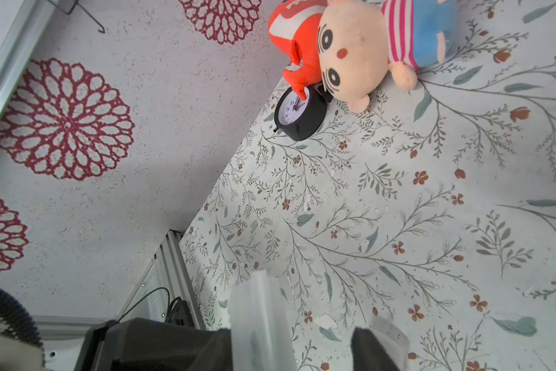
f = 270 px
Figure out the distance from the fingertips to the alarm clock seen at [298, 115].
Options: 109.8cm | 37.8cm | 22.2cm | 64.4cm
37.8cm

